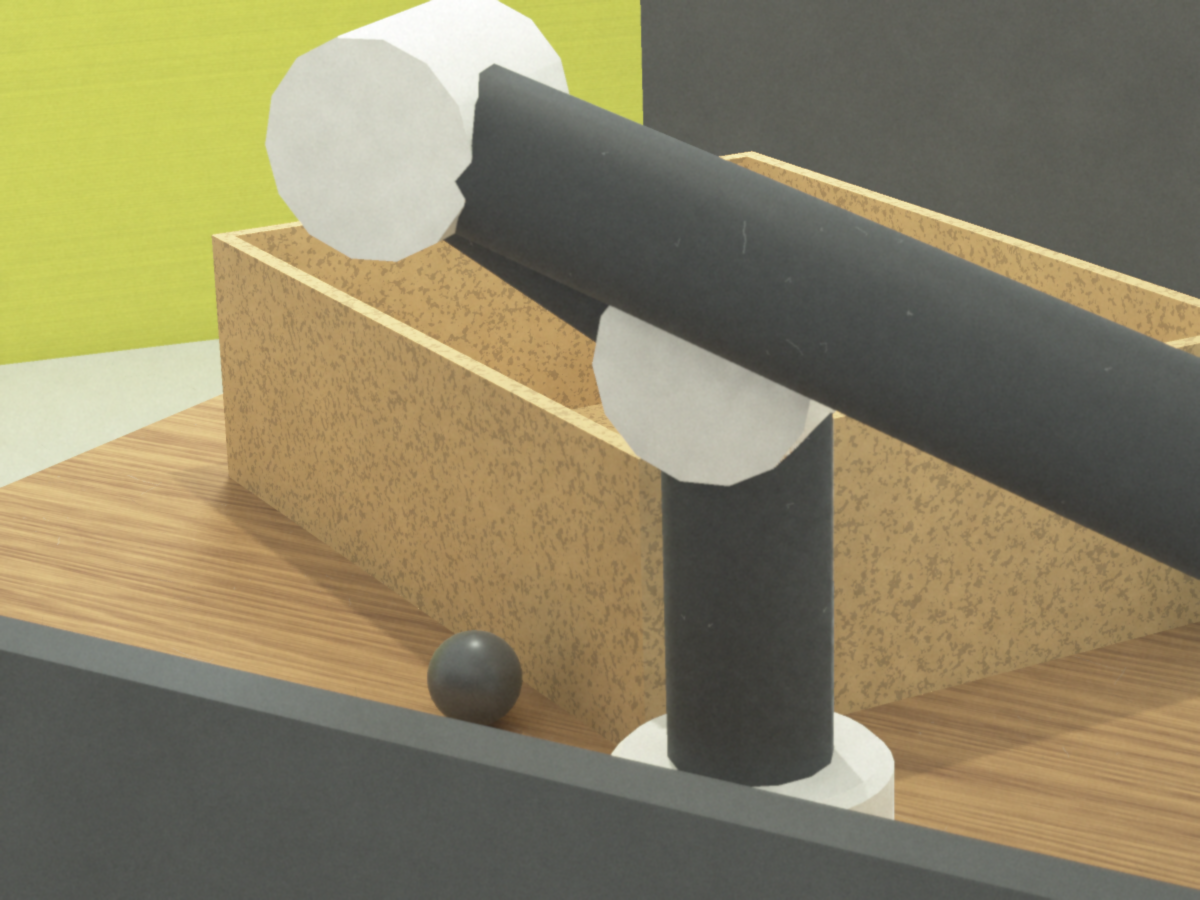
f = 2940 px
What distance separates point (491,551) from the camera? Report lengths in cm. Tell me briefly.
117.2 cm, roughly.

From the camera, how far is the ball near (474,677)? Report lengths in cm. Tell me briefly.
Roughly 110.6 cm.

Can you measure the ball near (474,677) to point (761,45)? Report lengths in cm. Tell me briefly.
Close to 82.2 cm.

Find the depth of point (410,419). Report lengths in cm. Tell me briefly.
Approximately 121.8 cm.

